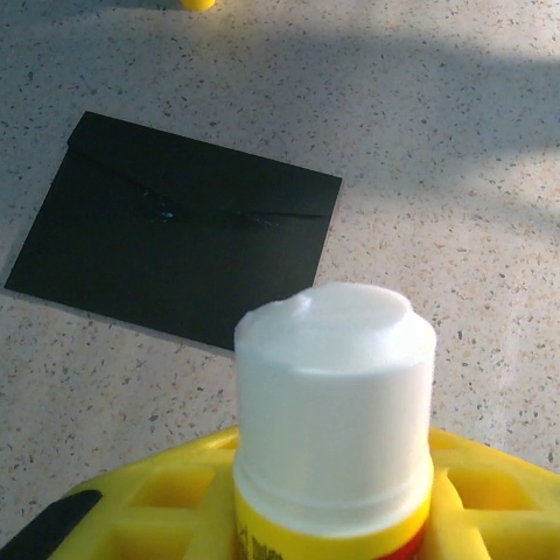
Query: Placing a thin print of this photo face up on a lightbox and looking down, which side would the envelope appear on: left or right?
A) right B) left
Result: B)
Query: After a vertical flip of this frame, where would the envelope appear: right or left?
A) left B) right
Result: A)
